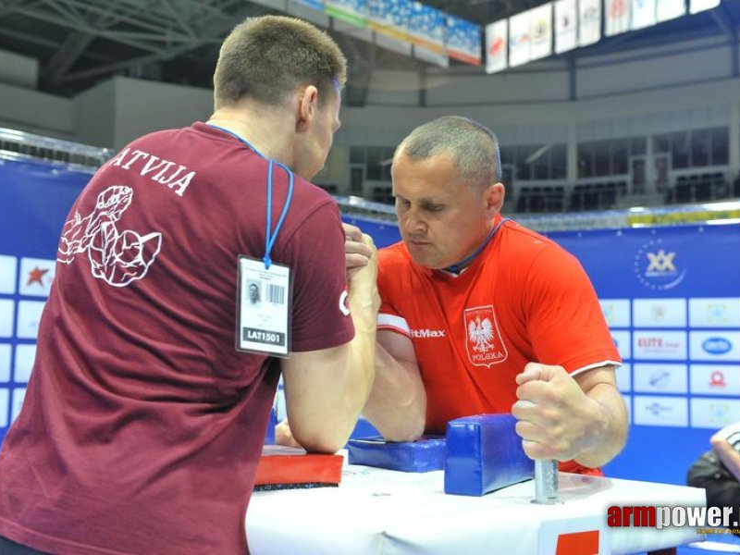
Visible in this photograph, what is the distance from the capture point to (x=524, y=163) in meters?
16.6

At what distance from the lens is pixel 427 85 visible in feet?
54.5

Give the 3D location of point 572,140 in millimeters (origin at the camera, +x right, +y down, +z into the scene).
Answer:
(4373, -2971, 16067)

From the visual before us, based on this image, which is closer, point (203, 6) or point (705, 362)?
point (705, 362)

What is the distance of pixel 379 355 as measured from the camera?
5.22 feet

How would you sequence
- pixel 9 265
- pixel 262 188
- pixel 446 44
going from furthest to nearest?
1. pixel 446 44
2. pixel 9 265
3. pixel 262 188

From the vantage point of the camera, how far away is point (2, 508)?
0.94 meters

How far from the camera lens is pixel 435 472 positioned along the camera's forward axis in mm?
1273

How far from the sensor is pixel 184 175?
3.35 feet

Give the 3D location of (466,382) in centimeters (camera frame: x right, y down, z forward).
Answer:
(22, 24, 170)

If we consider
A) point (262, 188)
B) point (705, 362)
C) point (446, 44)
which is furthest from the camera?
point (446, 44)

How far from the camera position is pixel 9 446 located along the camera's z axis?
101 centimetres

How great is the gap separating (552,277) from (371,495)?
0.74 metres

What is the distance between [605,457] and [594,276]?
413 centimetres

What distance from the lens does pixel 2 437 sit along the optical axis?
3480 mm

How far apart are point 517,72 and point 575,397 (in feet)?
53.8

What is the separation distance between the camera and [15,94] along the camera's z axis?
13047 millimetres

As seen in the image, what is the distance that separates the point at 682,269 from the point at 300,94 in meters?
4.26

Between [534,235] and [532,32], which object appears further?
[532,32]

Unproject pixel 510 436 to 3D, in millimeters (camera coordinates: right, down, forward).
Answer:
(205, 232, 1088)

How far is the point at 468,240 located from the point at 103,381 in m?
1.01

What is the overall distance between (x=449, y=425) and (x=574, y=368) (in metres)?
0.47

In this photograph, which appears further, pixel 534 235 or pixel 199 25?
pixel 199 25
